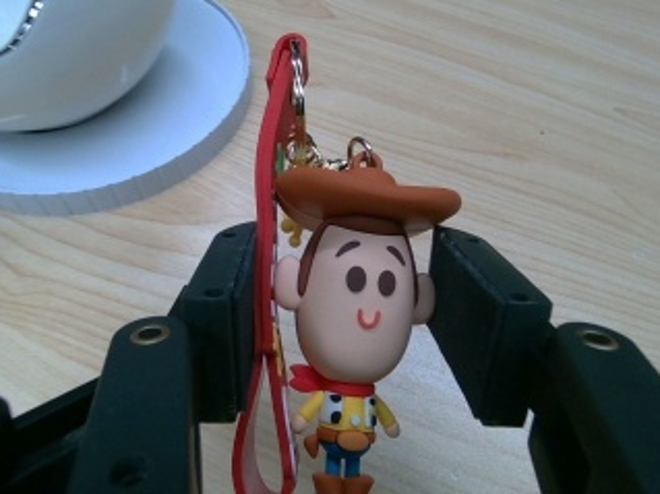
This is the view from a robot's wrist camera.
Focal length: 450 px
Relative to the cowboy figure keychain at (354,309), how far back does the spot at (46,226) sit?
0.113 m

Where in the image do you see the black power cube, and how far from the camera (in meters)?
not in this picture

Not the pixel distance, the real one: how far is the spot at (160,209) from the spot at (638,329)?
0.210 m

